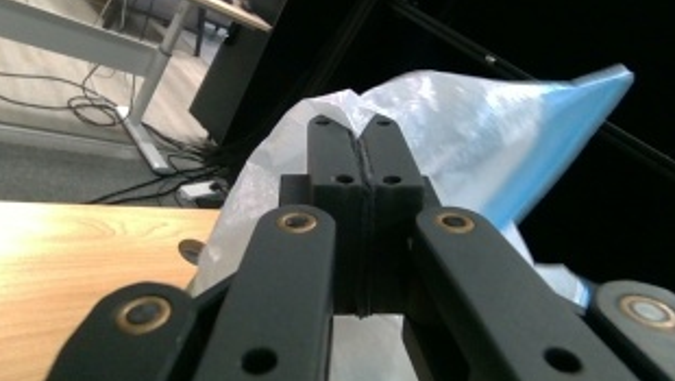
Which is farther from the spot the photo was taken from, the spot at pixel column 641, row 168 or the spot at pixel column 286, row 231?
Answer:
the spot at pixel column 641, row 168
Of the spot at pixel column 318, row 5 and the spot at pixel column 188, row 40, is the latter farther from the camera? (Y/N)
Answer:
Y
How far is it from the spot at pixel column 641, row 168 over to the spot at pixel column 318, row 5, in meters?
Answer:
about 1.14 meters
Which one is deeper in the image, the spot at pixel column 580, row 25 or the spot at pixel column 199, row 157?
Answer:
the spot at pixel column 199, row 157
